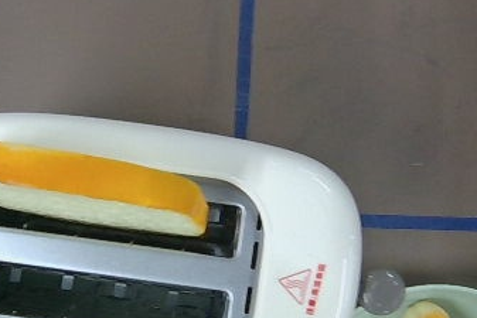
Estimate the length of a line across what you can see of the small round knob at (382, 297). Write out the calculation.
Real size: about 2.2 cm
Edges: (382, 270), (382, 314)
Apparent size = 314 - 270 = 44 px
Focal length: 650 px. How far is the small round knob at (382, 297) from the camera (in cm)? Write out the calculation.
Depth = focal length * real size / apparent size = 650 * 2.2 / 44 = 32.5 cm
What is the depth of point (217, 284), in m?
0.318
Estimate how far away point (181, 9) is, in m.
0.461
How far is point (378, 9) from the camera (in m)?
0.460
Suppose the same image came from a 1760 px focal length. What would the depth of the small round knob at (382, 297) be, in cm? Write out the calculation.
Depth = focal length * real size / apparent size = 1760 * 2.2 / 44 = 88.0 cm
